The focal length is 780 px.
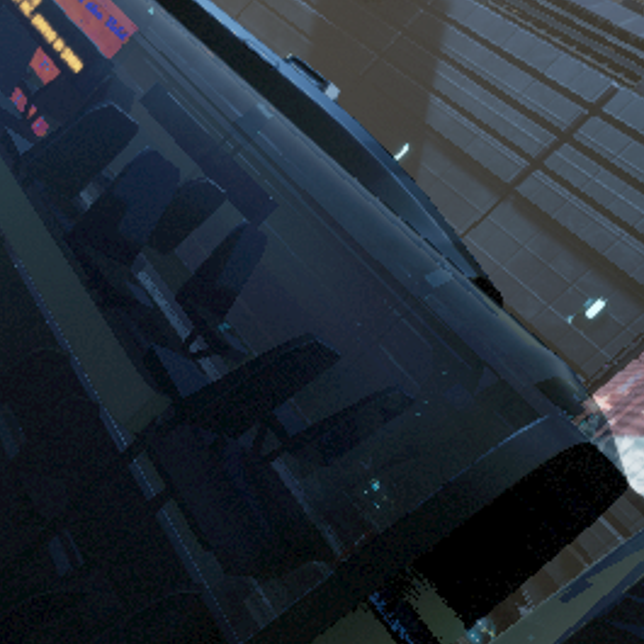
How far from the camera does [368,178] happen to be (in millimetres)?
4303

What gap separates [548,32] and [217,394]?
22112 mm

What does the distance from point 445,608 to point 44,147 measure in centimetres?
335

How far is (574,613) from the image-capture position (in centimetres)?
1902

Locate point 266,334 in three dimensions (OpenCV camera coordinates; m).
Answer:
(-1.87, 0.28, 23.43)

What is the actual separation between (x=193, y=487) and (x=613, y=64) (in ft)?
70.2

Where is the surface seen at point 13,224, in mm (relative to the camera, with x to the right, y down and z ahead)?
(-1766, -549, 4134)

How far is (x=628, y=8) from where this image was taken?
24645 mm

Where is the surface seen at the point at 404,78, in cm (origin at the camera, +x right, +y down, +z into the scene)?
(223, -731, 2361)

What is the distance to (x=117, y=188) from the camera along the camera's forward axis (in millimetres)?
4292

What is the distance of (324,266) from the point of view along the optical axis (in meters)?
23.0

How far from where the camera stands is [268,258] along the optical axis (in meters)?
23.8

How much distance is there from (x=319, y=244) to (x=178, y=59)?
985 cm

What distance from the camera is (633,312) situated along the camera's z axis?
20.1 m

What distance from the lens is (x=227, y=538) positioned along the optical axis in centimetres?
382

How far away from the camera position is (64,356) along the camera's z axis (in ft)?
19.9

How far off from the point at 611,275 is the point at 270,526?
17.3 meters

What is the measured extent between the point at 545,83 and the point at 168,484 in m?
20.8
